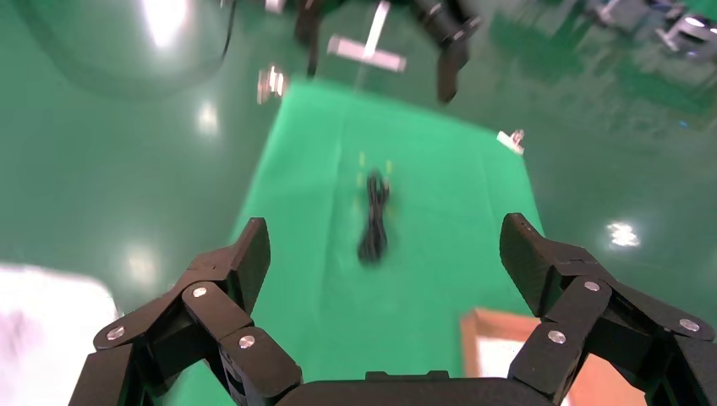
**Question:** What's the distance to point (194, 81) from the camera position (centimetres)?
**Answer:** Estimated at 77.2 cm.

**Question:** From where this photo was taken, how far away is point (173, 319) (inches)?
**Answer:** Estimated at 3.8 in.

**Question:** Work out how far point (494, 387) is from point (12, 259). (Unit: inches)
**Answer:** ~25.1 in

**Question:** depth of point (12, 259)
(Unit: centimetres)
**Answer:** Depth: 48.1 cm.

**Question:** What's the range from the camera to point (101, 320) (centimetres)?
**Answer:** Roughly 46.7 cm from the viewpoint.

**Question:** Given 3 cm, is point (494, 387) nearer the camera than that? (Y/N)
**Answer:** N

